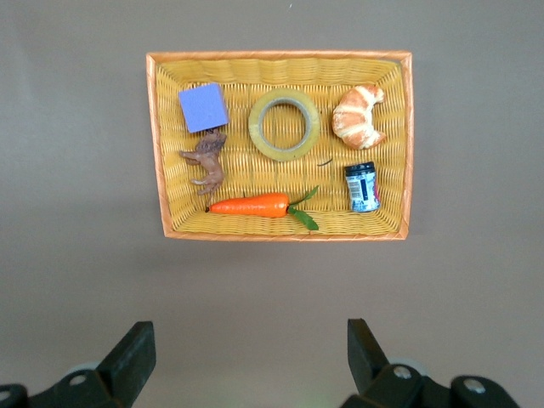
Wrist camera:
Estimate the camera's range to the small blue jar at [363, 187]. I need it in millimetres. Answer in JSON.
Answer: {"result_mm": 528}
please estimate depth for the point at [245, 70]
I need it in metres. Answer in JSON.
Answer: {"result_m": 0.499}
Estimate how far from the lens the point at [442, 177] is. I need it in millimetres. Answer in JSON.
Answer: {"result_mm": 561}
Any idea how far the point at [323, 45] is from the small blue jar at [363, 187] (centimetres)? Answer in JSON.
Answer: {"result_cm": 24.1}
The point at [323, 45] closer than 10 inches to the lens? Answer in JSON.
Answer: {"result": false}
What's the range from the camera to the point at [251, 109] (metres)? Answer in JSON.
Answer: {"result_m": 0.549}
